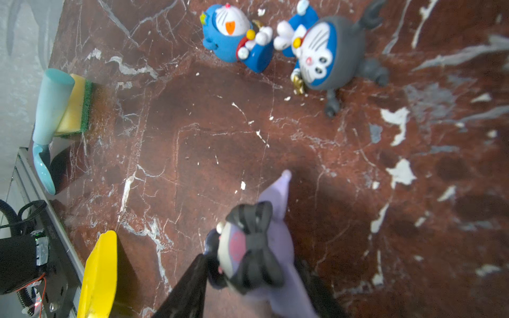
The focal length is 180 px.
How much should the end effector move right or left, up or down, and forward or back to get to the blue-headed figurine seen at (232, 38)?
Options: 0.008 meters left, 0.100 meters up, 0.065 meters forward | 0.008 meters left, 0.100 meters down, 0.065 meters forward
0.008 meters left, 0.100 meters up, 0.065 meters forward
